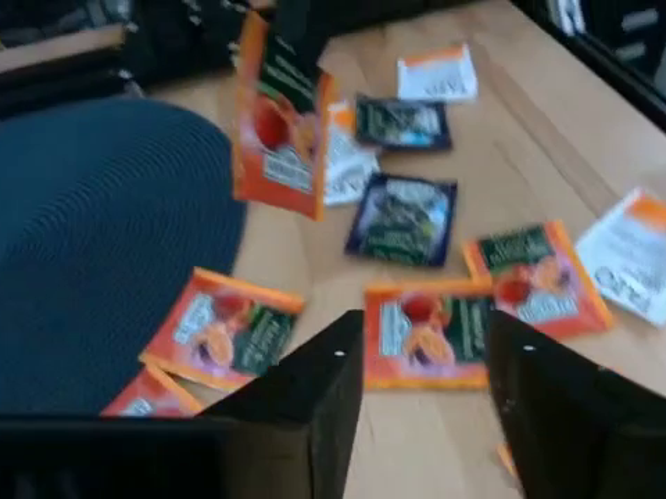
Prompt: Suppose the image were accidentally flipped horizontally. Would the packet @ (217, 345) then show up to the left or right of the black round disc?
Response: left

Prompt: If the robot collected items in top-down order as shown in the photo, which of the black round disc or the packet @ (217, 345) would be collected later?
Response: the packet

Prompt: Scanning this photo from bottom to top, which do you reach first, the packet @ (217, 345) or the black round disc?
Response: the packet

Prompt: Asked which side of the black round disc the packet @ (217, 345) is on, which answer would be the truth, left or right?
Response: right

